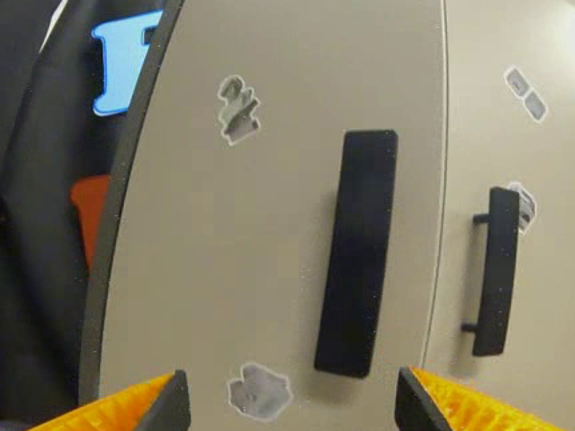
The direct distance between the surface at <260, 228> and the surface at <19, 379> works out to 1.04m.
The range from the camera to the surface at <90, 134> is 1.03m.
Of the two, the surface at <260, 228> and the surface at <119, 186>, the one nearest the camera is the surface at <260, 228>.
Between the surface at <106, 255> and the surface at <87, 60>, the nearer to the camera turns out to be the surface at <106, 255>.
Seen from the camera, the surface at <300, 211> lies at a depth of 0.29m.
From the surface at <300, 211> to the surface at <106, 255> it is 0.18m.
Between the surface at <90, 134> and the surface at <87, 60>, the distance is 0.24m.
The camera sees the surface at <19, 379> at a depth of 0.90m.
